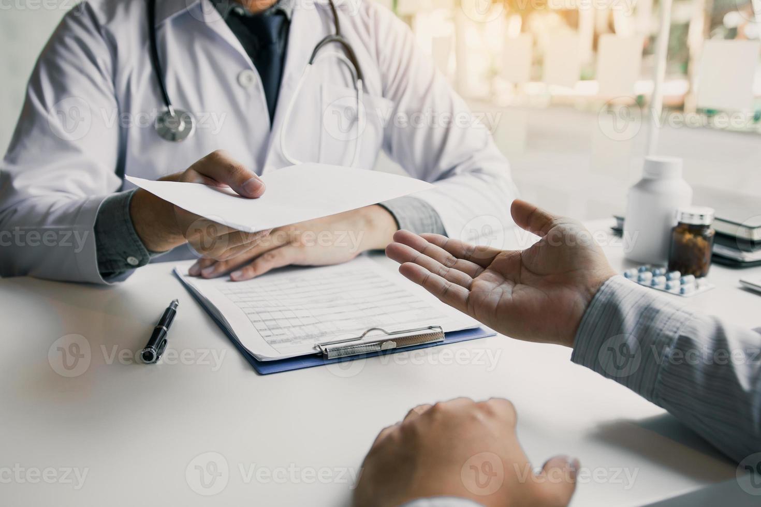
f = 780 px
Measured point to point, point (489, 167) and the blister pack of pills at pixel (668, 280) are 0.347 m apart.
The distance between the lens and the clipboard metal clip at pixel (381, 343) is 0.672 m.
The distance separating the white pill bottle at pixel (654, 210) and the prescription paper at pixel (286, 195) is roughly 0.447 m.
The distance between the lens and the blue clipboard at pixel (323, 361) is 0.658 m.
